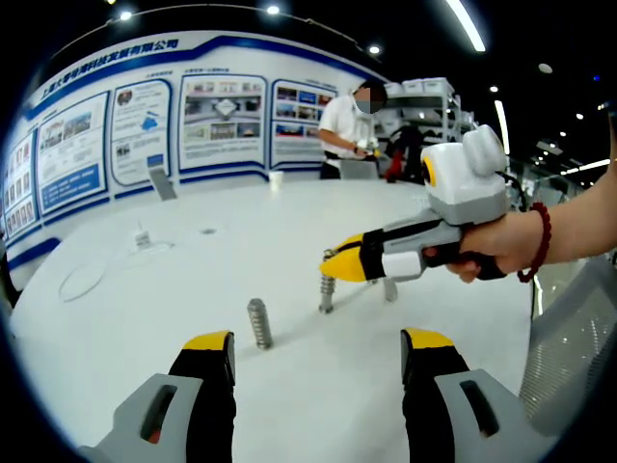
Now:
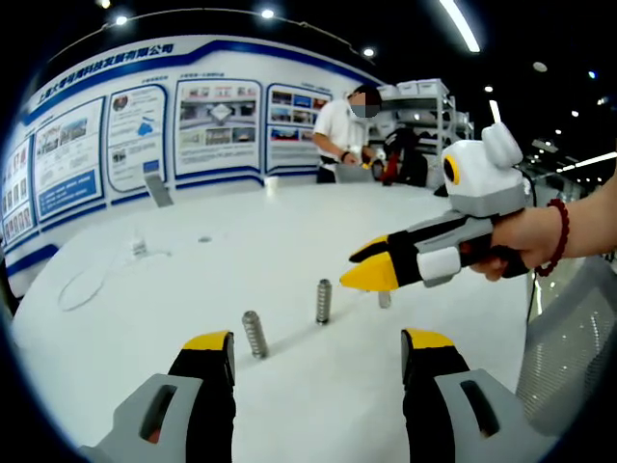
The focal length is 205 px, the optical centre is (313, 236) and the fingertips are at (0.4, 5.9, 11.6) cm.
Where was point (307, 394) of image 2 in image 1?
[309, 388]
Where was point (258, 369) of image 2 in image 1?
[261, 361]
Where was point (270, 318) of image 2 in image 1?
[274, 309]
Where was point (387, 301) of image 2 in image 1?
[393, 294]
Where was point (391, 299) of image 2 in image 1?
[397, 293]
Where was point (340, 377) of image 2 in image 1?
[342, 372]
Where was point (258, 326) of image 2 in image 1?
[264, 314]
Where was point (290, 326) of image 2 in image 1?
[294, 317]
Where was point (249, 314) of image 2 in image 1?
[254, 302]
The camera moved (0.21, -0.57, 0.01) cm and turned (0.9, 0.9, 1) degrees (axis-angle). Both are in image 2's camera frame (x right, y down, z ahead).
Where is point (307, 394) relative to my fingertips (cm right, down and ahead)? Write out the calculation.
In image 1: (309, 388)
Lens distortion: too large to triangulate
Estimated depth ≈ 13.8 cm
Right of the camera ≈ -0.6 cm
Down from the camera ≈ 13.7 cm
From the fingertips = (right, down, depth) - fingertips = (-0.6, 13.7, 13.8) - (0.4, 5.9, 11.6) = (-1.0, 7.8, 2.2) cm
Is that point where the fingertips would close? no
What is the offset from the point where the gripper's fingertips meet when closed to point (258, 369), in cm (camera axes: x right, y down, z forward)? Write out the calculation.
In image 1: (261, 361)
Lens distortion: too large to triangulate
Estimated depth ≈ 16.0 cm
Right of the camera ≈ -5.3 cm
Down from the camera ≈ 12.7 cm
From the fingertips = (right, down, depth) - fingertips = (-5.3, 12.7, 16.0) - (0.4, 5.9, 11.6) = (-5.7, 6.8, 4.4) cm
Is that point where the fingertips would close? no
